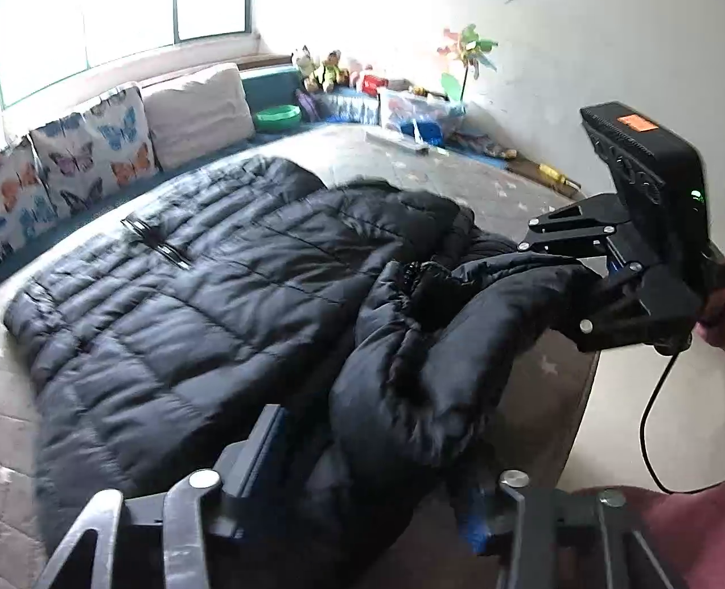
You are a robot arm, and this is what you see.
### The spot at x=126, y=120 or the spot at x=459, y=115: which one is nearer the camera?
spot at x=126, y=120

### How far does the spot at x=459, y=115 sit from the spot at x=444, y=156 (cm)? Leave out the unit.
113.4

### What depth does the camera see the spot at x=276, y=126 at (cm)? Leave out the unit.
172.8

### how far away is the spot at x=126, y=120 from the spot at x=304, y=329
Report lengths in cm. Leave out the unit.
164.7

